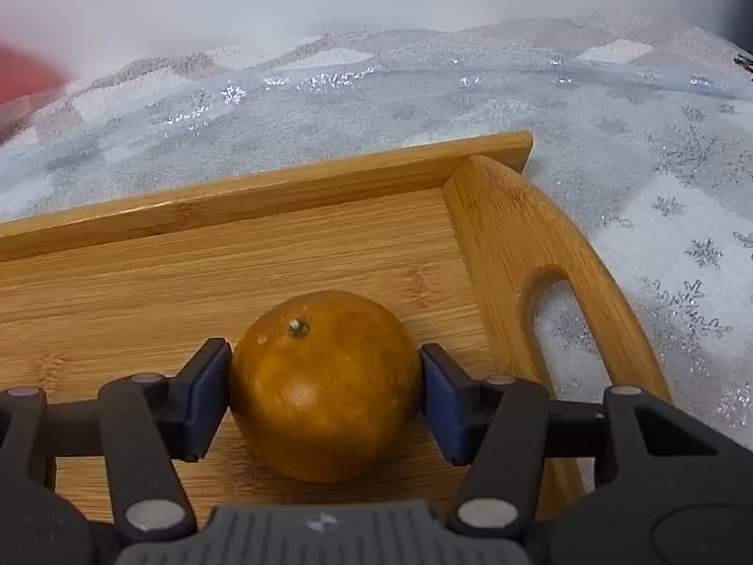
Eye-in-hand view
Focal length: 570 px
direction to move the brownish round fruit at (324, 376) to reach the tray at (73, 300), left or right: left
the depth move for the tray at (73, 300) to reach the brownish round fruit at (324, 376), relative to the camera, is closer
